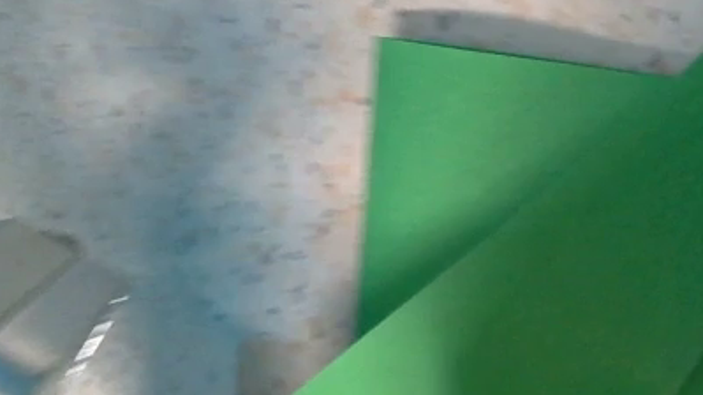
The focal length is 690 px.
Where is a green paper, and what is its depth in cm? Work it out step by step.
Pixel: (605, 288)
Endpoints: (493, 212), (681, 383)
Size in the image = sqrt((681 - 493)^2 + (383 - 212)^2) = 254 px
Real size: about 3.7 cm
Distance = focal length * real size / size in the image = 690 * 3.7 / 254 = 10.1 cm
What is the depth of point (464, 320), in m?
0.108
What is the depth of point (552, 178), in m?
0.103
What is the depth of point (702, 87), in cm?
8.6
